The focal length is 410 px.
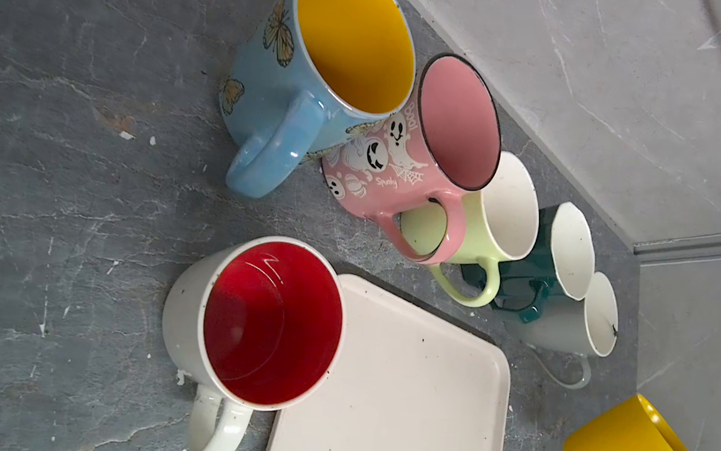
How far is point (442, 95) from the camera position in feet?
1.002

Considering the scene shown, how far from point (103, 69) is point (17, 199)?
8.7cm

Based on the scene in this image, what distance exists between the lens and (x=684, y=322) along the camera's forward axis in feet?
2.318

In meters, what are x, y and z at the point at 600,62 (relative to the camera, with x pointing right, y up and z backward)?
(0.292, 0.183, -0.496)

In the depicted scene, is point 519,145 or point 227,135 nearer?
point 227,135

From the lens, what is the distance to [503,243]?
1.114 feet

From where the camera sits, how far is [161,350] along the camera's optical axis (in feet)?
0.822

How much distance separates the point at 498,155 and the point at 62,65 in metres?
0.276

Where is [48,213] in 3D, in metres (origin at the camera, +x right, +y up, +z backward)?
(-0.169, 0.005, -0.231)

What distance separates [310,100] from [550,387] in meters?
0.471

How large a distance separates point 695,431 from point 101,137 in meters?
0.891

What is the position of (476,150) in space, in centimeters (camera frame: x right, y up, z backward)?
(8.8, 5.1, -30.6)

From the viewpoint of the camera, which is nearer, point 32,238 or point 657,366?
point 32,238

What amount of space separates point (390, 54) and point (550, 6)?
297 millimetres

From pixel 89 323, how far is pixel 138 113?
122 mm

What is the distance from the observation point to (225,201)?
29.1 cm

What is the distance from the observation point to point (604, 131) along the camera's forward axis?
0.581m

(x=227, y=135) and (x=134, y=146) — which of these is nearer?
(x=134, y=146)

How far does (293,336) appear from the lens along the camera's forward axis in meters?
0.268

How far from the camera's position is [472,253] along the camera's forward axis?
0.328 metres

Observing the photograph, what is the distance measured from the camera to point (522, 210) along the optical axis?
351 mm

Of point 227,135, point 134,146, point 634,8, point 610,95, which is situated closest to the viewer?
point 134,146

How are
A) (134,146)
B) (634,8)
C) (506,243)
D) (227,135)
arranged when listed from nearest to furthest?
(134,146)
(227,135)
(506,243)
(634,8)
